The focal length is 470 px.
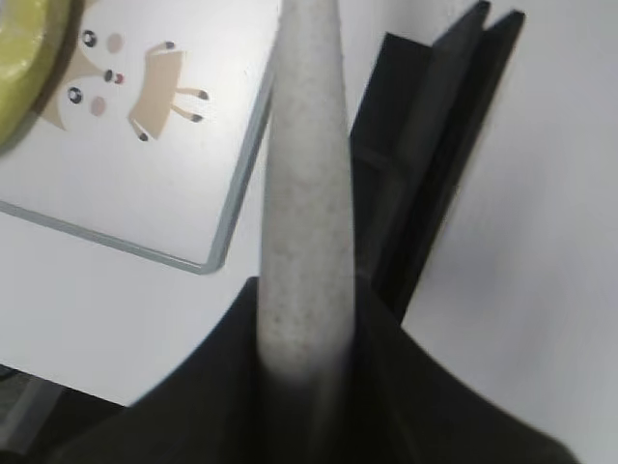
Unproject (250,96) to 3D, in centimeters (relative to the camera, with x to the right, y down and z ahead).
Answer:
(-4.0, -7.8, 31.2)

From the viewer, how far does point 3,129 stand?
305 millimetres

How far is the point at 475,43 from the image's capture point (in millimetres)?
190

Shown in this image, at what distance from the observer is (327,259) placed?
0.087m

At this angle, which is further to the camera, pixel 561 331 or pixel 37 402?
pixel 37 402

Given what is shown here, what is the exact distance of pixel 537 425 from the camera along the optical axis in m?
0.343

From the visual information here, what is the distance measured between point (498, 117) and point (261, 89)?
0.508 ft

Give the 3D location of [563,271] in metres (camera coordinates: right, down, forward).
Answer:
(0.170, 0.038, 0.322)

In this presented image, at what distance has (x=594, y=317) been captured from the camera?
0.325 meters

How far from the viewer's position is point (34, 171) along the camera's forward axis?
33.3cm

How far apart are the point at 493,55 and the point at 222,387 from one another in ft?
0.556

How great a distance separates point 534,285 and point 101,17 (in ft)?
1.109

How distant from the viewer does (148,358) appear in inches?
14.03

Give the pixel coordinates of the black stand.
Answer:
[435,164]

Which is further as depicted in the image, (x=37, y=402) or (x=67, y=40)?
(x=37, y=402)

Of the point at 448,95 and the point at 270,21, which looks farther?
the point at 270,21

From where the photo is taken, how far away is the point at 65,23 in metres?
0.302

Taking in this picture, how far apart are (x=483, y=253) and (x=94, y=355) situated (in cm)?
29.3
